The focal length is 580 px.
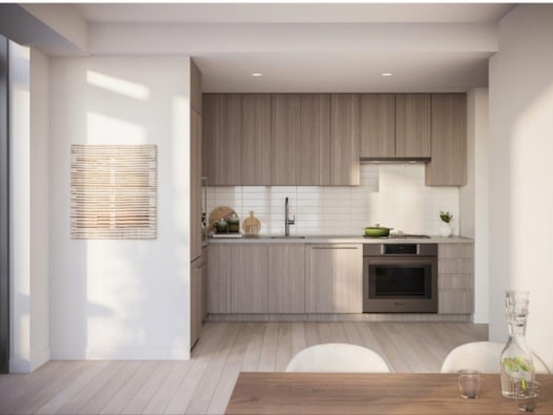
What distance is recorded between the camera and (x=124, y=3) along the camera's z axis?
4.24m

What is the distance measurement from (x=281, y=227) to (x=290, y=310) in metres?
1.11

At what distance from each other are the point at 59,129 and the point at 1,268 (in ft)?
4.03

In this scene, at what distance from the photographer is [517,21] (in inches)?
166

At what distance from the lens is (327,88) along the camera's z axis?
6315 millimetres

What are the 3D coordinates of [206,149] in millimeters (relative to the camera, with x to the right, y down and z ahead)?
(-803, -660, 6636)

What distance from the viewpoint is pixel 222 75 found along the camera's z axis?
18.6 feet

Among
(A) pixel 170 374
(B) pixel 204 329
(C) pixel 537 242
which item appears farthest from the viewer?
(B) pixel 204 329

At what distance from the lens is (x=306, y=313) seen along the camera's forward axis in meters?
6.38

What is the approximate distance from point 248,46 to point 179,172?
1192 millimetres

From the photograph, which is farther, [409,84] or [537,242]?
[409,84]

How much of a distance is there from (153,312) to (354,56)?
9.07 feet

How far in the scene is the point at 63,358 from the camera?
4.92 metres

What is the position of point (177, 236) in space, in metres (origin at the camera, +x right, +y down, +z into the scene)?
(-0.84, 0.25, 4.93)

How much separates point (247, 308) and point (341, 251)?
3.96 feet

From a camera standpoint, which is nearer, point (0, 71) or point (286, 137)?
point (0, 71)

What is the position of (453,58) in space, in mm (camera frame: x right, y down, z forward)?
(1537, -1291, 4994)

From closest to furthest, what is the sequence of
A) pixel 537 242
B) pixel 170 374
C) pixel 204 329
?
pixel 537 242 → pixel 170 374 → pixel 204 329

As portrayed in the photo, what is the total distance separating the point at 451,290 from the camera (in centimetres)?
631

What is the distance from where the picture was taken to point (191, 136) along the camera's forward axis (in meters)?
5.00

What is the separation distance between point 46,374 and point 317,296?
2.90 meters

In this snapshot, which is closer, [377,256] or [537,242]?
[537,242]

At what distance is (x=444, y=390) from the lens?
1.82m
